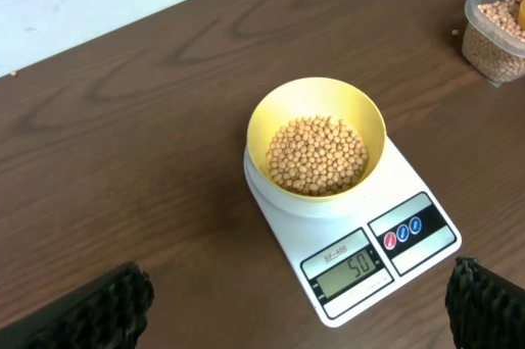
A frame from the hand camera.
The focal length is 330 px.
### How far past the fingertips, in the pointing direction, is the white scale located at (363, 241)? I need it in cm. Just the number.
17.5

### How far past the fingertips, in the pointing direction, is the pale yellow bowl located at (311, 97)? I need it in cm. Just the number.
24.9

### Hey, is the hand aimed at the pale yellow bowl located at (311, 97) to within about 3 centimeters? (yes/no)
Yes

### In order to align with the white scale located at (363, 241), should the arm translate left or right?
right

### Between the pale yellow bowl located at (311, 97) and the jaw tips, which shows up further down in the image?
The jaw tips

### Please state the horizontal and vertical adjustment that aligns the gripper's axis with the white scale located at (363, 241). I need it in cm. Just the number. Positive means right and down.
5.8, 12.6

